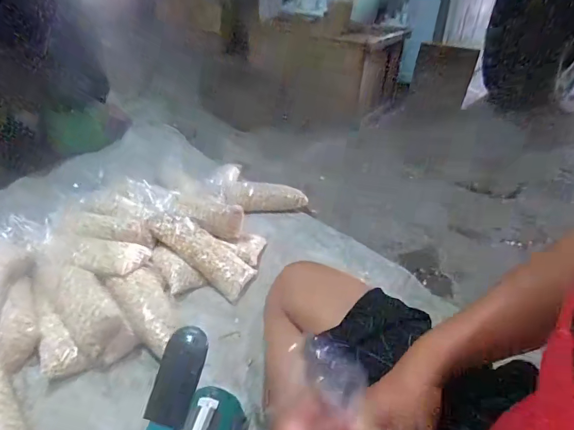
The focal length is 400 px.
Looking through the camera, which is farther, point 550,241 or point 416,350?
point 550,241

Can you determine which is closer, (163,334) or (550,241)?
(163,334)

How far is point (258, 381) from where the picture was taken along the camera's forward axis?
635 mm

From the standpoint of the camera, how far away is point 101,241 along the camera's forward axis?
30.84 inches

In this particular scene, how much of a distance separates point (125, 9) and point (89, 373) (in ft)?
3.323

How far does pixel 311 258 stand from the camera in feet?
3.099

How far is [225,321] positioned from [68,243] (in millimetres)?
360

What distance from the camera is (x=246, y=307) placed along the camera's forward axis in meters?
0.781

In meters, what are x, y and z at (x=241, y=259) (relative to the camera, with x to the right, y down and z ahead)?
(-0.098, 0.097, 0.862)

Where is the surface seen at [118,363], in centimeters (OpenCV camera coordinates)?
(-28.5, 25.1, 67.1)

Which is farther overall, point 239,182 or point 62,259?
point 239,182

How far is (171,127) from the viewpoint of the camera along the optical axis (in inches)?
52.48

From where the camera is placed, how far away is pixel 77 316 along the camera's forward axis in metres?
0.659

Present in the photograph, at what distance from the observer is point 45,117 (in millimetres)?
1313

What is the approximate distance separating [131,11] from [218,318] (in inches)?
37.19

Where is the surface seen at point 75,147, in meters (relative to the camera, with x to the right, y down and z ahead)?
(-0.755, -0.242, 1.418)

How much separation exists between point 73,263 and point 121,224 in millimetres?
114

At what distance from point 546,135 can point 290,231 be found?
0.622 meters

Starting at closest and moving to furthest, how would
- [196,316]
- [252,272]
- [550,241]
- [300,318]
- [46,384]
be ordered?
[300,318]
[46,384]
[196,316]
[252,272]
[550,241]

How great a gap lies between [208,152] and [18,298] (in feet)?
2.478

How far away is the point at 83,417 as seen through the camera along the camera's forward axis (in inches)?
23.73

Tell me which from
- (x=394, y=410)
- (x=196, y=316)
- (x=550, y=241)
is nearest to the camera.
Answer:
(x=394, y=410)

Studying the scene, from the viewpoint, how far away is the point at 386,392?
0.442 meters
